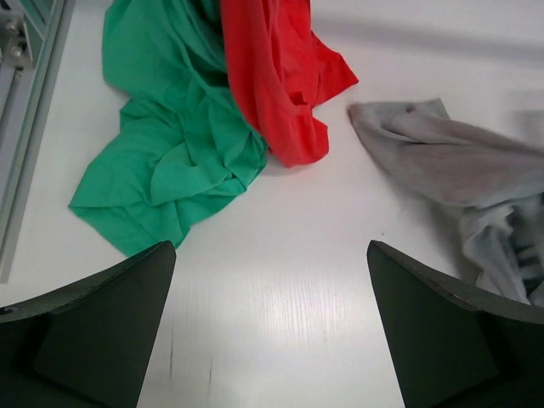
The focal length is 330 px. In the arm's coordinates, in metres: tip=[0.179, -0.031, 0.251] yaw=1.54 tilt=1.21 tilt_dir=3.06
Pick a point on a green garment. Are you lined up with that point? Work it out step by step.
Green garment: pixel (185, 153)
Spot straight below the gripper: (242, 292)
Error right in the picture ≈ -0.071 m
Error up in the picture ≈ 0.146 m
Picture right, in the arm's axes = (cos(yaw), sin(yaw)) = (cos(1.54), sin(1.54)) = (0.031, 1.000)
Picture up, in the arm's axes = (-sin(yaw), cos(yaw)) = (-1.000, 0.031)
Move = error right × picture right + error up × picture up = -0.071 × (0.031, 1.000) + 0.146 × (-1.000, 0.031) = (-0.148, -0.066) m
Target = tip + move = (0.179, -0.031) + (-0.148, -0.066) = (0.031, -0.097) m
Length of the move = √((-0.148)² + (-0.066)²) = 0.162 m
Lined up (within 0.02 m)? 0.162 ≥ 0.02, so no
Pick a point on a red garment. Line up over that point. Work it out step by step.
Red garment: pixel (263, 29)
Spot straight below the gripper: (242, 292)
Error right in the picture ≈ -0.002 m
Error up in the picture ≈ 0.145 m
Picture right, in the arm's axes = (cos(yaw), sin(yaw)) = (cos(1.54), sin(1.54)) = (0.031, 1.000)
Picture up, in the arm's axes = (-sin(yaw), cos(yaw)) = (-1.000, 0.031)
Move = error right × picture right + error up × picture up = -0.002 × (0.031, 1.000) + 0.145 × (-1.000, 0.031) = (-0.145, 0.002) m
Target = tip + move = (0.179, -0.031) + (-0.145, 0.002) = (0.034, -0.029) m
Length of the move = √((-0.145)² + 0.002²) = 0.145 m
Already lined up (within 0.02 m)? 0.145 ≥ 0.02, so no
